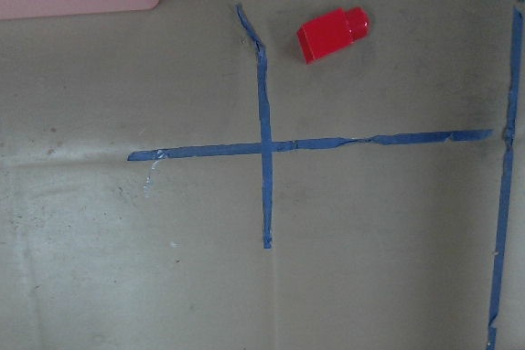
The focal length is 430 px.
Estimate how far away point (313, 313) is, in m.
0.45
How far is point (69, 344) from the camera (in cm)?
45.3
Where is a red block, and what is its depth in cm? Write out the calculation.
Location: (337, 29)
Edge pixels: (301, 45), (367, 16)
Apparent size = √((367 - 301)² + (45 - 16)²) = 72 px
Real size ≈ 6.1 cm
Depth = focal length · real size / apparent size = 430 · 6.1 / 72 = 36.4 cm
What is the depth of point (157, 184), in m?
0.42
